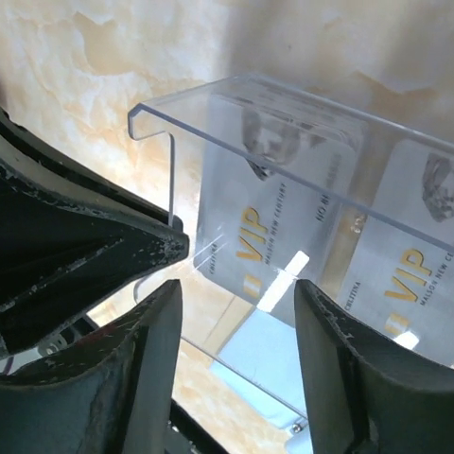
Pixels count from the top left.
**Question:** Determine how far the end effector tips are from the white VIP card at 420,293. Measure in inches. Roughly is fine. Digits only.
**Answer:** 3

